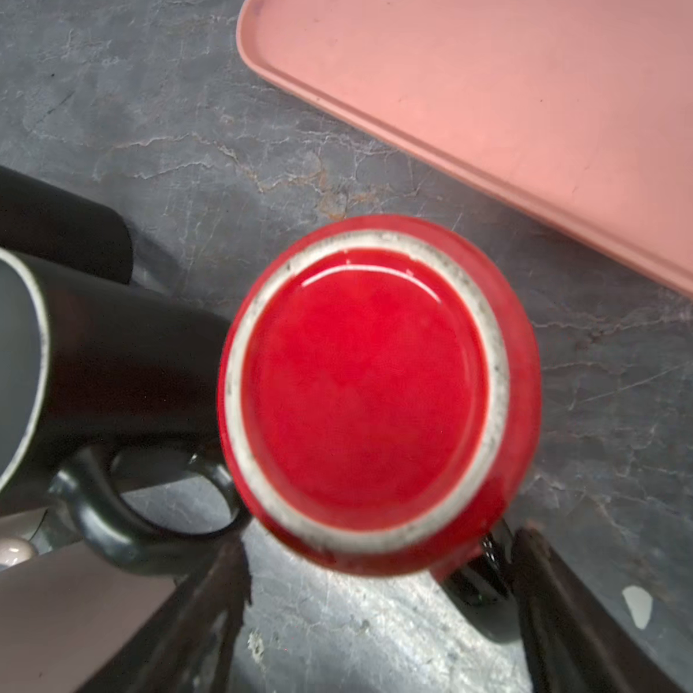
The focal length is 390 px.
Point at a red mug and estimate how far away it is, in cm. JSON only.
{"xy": [387, 345], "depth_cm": 8.4}
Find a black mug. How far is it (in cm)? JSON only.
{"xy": [48, 369], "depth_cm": 10.7}
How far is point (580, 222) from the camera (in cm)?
15.8
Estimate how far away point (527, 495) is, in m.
0.152
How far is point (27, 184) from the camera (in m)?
0.199
